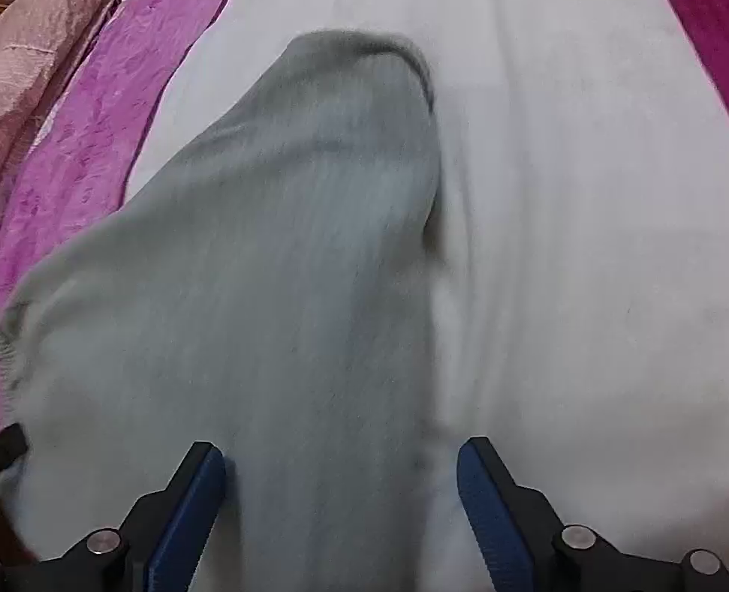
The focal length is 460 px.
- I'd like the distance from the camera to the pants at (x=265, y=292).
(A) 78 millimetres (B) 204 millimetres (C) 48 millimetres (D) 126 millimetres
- (D) 126 millimetres
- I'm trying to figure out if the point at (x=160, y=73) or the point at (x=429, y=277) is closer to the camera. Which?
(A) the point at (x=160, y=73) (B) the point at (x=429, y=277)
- (B) the point at (x=429, y=277)
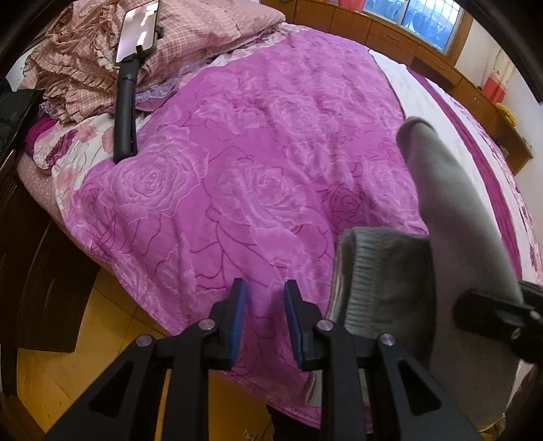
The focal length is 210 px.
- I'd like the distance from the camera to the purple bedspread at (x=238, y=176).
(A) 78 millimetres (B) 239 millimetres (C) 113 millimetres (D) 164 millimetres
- (D) 164 millimetres
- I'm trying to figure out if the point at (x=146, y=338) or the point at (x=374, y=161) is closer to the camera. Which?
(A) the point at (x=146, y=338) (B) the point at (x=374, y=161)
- (A) the point at (x=146, y=338)
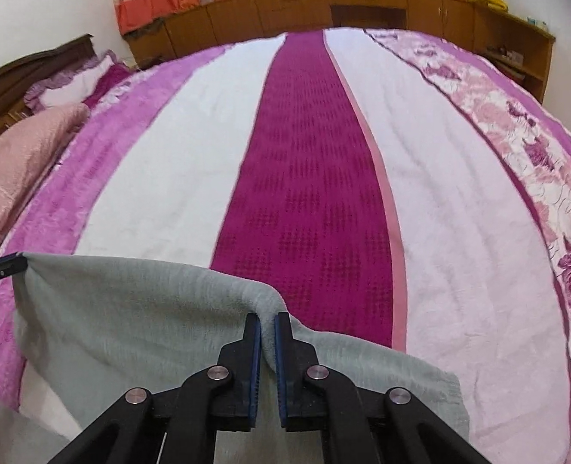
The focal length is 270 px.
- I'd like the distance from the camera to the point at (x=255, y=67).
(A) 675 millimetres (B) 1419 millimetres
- (A) 675 millimetres
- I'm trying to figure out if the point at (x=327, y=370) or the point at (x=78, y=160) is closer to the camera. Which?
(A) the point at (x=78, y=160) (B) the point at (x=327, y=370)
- (B) the point at (x=327, y=370)
